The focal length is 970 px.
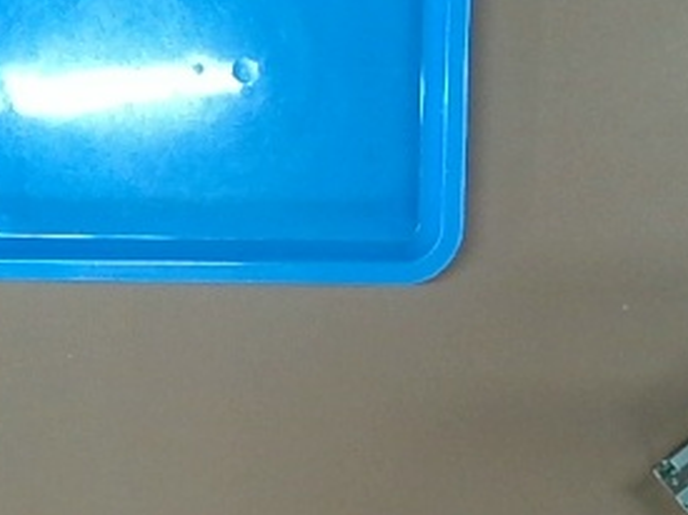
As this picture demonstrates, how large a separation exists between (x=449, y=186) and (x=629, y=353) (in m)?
0.168

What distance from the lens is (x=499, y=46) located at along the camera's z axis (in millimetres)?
621

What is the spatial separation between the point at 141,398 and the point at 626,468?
1.082ft

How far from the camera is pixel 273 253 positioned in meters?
0.621

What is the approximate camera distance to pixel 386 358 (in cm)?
64.2

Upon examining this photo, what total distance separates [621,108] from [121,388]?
374 mm

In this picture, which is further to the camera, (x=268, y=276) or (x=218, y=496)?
(x=218, y=496)

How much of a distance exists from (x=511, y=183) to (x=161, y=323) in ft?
0.808

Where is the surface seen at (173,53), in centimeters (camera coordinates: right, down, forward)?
(-10.8, -12.9, 62.2)

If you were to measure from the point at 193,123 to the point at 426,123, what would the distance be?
0.487ft

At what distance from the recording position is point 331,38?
0.621 metres

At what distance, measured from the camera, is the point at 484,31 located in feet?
2.033

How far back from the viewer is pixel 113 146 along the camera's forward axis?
2.062ft

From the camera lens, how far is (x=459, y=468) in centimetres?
64.9

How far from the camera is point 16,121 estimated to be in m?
0.628

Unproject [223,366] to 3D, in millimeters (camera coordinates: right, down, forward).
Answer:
(-80, 73, 642)

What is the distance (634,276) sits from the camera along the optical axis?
0.635 metres

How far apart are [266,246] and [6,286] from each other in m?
0.175

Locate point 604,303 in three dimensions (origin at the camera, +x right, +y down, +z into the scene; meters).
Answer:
(0.170, 0.031, 0.637)
